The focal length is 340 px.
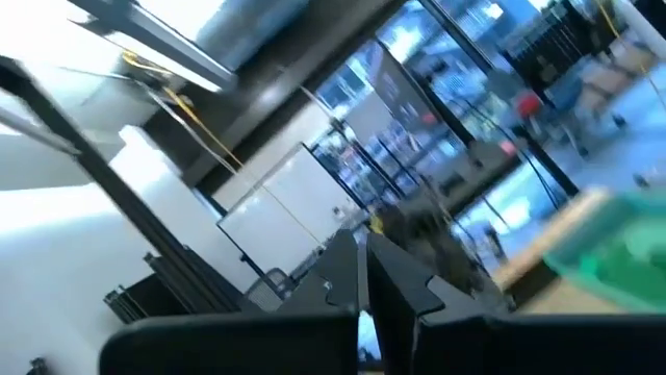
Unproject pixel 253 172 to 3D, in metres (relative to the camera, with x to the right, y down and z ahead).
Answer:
(-0.961, -0.172, 3.784)

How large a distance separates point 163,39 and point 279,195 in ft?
6.574

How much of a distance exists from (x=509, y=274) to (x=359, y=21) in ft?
11.092

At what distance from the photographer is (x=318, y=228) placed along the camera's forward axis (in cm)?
350.9

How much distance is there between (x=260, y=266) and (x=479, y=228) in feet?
11.035

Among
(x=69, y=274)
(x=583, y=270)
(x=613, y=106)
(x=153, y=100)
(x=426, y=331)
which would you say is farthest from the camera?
(x=153, y=100)

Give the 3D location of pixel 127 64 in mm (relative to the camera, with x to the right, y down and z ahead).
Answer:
(-1931, -1127, 3045)

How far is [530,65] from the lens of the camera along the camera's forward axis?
6.708 ft

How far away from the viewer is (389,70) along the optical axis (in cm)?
108.9

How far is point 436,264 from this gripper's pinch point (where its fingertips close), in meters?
0.362

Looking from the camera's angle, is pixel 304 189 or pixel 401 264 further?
pixel 304 189

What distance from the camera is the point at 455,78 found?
3.535m

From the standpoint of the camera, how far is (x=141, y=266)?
297.2 cm

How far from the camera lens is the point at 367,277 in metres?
0.091

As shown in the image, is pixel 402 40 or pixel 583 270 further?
pixel 402 40

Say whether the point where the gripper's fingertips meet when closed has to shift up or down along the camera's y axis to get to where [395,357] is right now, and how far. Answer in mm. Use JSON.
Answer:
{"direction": "down", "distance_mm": 19}

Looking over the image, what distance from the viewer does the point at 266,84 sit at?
370.9 centimetres

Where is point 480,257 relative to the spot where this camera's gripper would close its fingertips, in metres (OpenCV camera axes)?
(0.199, 0.085, 0.389)

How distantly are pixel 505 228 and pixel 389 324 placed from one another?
3.070 m

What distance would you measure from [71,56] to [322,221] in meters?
2.518

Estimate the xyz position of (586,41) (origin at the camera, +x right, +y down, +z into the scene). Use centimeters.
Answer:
(149.7, -88.7, 202.0)

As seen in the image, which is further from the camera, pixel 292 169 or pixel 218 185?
pixel 218 185

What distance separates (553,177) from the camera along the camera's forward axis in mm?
2560

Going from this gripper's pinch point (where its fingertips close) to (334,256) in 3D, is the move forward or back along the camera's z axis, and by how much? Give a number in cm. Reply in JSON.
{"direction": "back", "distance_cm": 2.6}

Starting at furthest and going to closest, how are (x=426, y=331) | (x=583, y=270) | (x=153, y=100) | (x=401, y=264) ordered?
(x=153, y=100) > (x=583, y=270) > (x=401, y=264) > (x=426, y=331)

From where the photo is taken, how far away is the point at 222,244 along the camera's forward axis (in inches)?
144.46

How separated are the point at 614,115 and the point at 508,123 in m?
1.351
